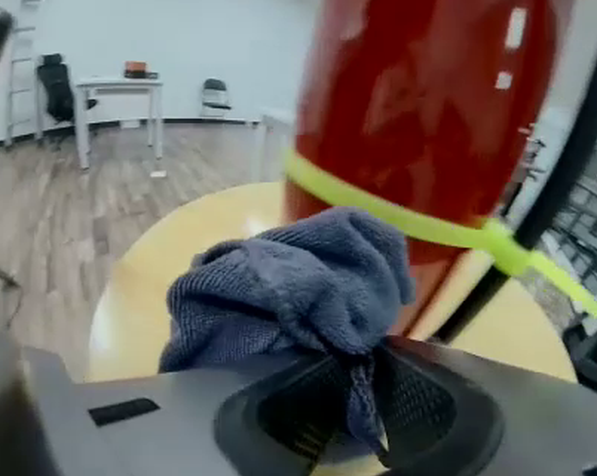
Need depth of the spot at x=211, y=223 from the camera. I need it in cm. About 33.5 cm.
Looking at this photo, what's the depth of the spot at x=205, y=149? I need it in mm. Its depth is about 2784 mm.
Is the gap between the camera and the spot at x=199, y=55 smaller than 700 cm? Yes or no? yes
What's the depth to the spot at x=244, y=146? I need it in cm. Its depth is about 321.6 cm.
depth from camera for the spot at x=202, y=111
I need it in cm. Maybe 370.6 cm.
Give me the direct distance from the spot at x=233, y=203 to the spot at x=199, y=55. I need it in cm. Just about 422.9 cm.
